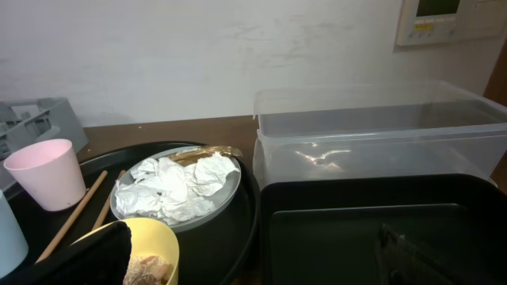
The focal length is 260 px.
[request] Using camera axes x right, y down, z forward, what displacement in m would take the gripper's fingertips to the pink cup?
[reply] (-0.262, -0.005, 0.226)
